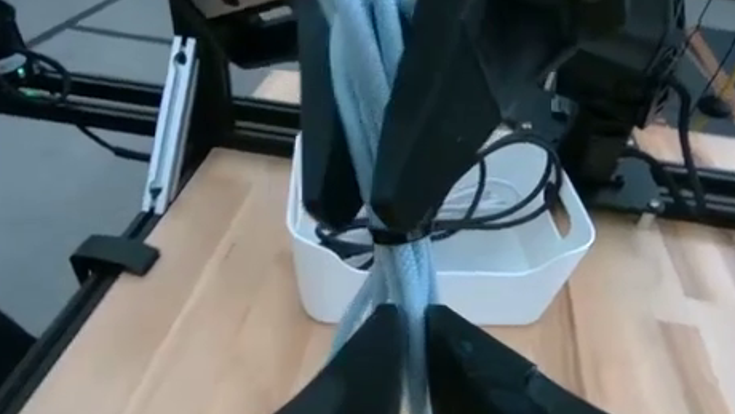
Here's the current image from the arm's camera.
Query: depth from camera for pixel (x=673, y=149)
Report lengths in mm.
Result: Around 567 mm.
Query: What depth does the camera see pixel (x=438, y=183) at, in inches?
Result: The depth is 4.1 in.
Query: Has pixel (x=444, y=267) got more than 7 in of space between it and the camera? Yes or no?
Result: yes
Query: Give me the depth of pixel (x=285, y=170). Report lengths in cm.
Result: Estimated at 49.3 cm.
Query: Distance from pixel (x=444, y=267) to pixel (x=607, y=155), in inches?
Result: I get 7.5 in.
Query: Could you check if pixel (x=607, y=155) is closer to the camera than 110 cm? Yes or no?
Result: yes
